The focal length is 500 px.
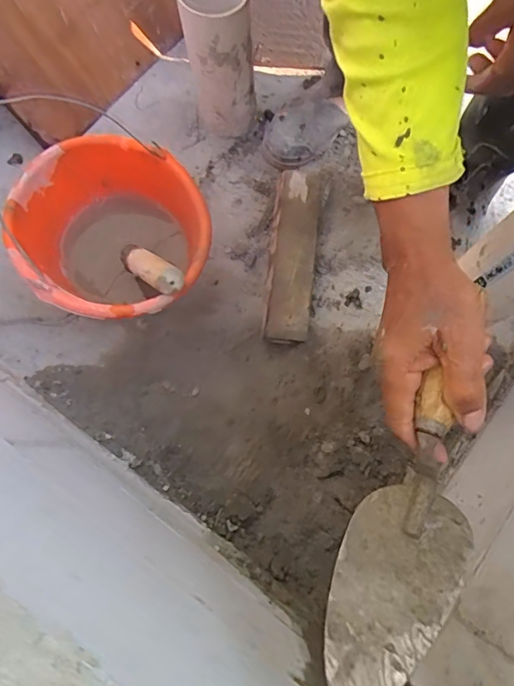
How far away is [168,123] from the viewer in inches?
32.40

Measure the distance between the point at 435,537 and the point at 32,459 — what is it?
1.531 feet

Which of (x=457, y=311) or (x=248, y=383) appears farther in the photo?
(x=248, y=383)

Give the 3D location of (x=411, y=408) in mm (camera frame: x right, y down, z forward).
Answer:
(101, 42, 327)

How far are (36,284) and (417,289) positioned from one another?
436 mm

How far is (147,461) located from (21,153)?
535mm

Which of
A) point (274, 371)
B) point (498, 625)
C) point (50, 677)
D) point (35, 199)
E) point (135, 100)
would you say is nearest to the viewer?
point (50, 677)

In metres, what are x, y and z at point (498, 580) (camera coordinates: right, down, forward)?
(0.191, 0.186, 0.402)

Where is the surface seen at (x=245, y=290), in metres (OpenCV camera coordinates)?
(-0.017, -0.080, 0.755)

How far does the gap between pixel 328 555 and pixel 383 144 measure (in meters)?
0.53

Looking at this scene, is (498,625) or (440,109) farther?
(498,625)

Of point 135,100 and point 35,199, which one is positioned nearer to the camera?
point 35,199

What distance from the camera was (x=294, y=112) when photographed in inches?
30.14

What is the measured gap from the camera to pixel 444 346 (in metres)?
0.30

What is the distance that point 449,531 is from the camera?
32.0 cm

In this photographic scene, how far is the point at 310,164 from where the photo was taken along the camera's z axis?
78.7 centimetres

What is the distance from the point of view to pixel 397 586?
30.8cm

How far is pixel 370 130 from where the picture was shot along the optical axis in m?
0.33

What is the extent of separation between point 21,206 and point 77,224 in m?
0.09

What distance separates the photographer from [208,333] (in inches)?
28.83

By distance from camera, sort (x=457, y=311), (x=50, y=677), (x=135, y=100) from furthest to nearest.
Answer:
1. (x=135, y=100)
2. (x=457, y=311)
3. (x=50, y=677)

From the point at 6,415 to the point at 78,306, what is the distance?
0.16 meters

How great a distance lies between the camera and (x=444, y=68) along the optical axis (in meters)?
0.30
